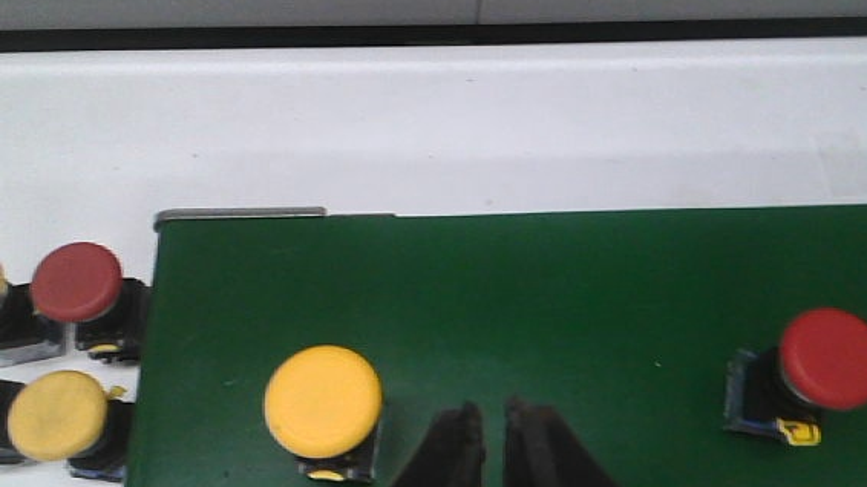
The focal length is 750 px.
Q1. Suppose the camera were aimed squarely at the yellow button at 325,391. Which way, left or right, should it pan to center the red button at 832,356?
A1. right

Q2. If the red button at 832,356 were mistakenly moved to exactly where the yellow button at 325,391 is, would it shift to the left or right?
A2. left

